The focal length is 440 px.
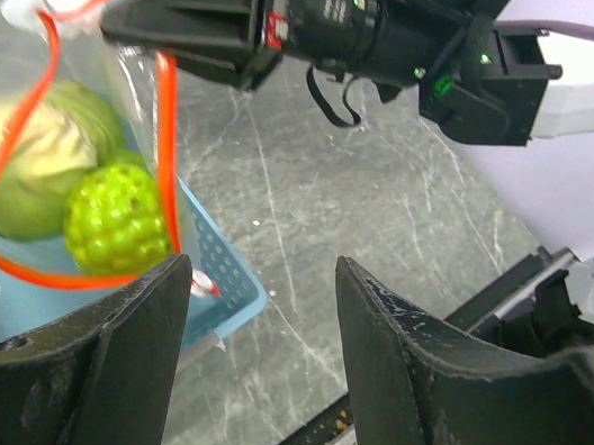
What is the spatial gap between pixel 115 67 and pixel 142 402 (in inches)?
7.79

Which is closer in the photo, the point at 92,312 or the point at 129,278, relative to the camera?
the point at 92,312

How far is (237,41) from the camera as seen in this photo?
23.6 cm

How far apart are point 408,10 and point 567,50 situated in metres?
0.108

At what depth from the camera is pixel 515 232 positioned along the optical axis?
0.765 m

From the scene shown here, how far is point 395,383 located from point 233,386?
386 millimetres

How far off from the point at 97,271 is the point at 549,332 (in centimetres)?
49.4

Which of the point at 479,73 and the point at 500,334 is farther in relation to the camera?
the point at 500,334

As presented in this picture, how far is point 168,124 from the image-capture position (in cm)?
24.4

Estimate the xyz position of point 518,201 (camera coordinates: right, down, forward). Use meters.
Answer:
(0.414, -0.040, 0.837)

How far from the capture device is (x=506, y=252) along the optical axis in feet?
2.376

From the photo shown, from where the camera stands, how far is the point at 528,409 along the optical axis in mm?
43

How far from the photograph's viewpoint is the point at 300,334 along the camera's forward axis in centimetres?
49.6

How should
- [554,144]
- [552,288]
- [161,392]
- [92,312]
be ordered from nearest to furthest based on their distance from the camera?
[92,312], [161,392], [552,288], [554,144]

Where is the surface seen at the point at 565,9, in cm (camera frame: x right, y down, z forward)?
(41.8, -33.2, 68.6)

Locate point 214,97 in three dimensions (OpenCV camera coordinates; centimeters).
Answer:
(-12.3, -18.6, 64.2)

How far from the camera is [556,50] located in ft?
0.951

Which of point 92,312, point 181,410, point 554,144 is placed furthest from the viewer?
point 554,144

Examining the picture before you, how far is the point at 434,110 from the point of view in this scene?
0.981 feet

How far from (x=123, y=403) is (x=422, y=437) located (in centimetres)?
5.9

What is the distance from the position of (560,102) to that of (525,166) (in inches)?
22.58

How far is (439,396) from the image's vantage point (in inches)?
2.48

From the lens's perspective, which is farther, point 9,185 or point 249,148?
point 249,148
